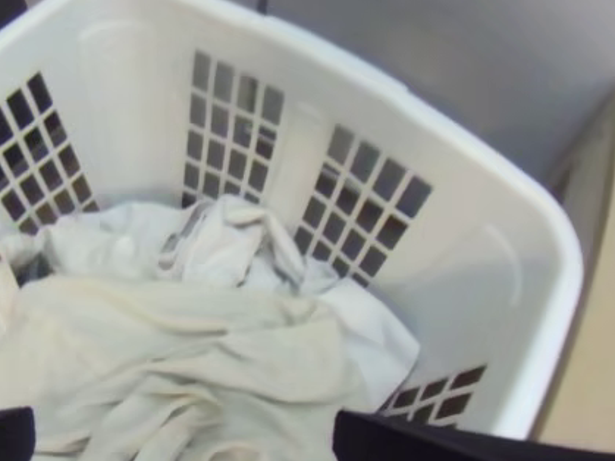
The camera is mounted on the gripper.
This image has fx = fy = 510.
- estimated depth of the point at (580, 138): 49.6cm
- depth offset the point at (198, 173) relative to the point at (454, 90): -12.1cm
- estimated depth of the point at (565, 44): 44.9cm
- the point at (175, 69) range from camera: 37.5cm
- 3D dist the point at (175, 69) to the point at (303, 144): 11.6cm
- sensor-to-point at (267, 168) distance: 40.6cm
